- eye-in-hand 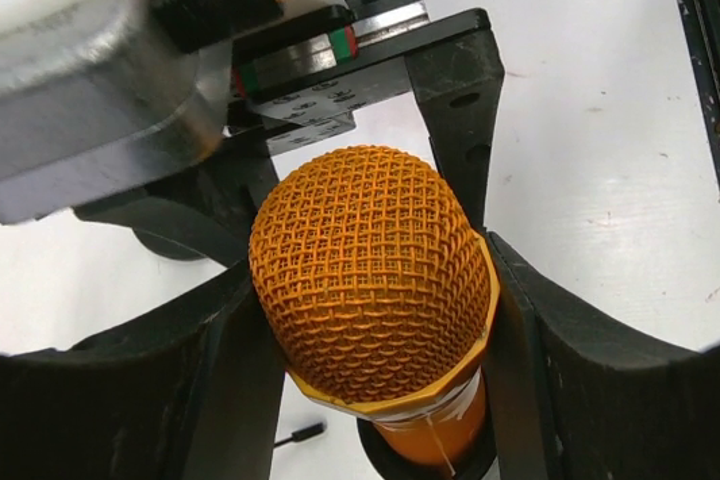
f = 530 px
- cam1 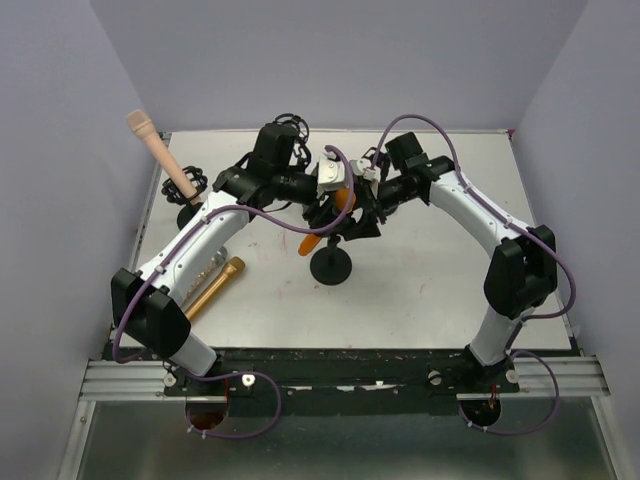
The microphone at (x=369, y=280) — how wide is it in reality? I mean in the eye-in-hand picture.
Roughly 6 cm
